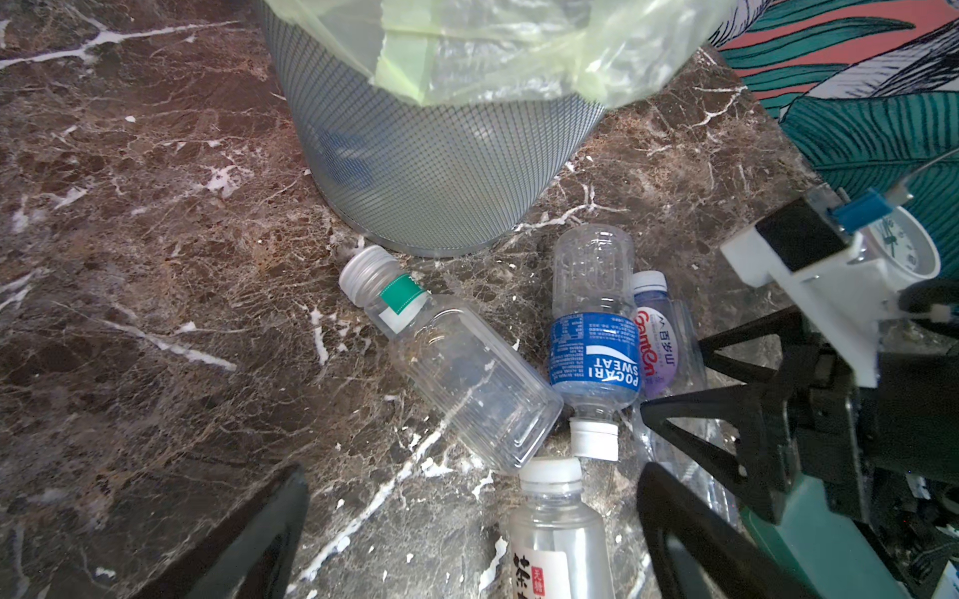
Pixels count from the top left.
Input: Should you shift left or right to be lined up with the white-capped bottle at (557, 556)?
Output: right
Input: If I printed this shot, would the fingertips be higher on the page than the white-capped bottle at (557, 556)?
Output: yes
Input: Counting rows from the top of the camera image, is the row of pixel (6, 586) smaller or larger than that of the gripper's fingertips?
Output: larger
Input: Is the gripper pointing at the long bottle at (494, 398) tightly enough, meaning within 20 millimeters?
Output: no
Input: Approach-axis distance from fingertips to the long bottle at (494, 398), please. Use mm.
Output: 90 millimeters
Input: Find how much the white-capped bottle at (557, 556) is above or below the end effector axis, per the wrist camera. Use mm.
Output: down by 116 millimeters
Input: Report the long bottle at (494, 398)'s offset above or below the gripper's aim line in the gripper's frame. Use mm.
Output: down by 56 millimeters
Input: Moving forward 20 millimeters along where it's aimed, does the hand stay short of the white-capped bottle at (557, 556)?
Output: yes
